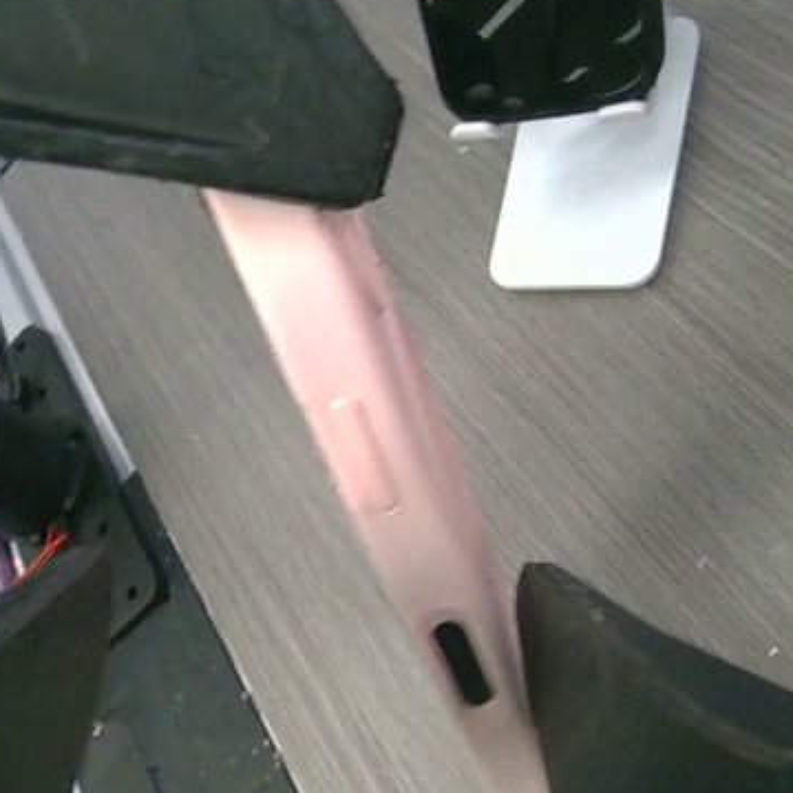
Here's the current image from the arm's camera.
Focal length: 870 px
Is the Euclidean distance from the gripper fingertips to the phone stand at pixel (584, 213) greater than 50 centimetres? Answer yes or no. no
Which lies at a smaller distance from the gripper's fingertips, the dark phone at pixel (535, 32) or the pale lilac slim phone at pixel (310, 263)? the pale lilac slim phone
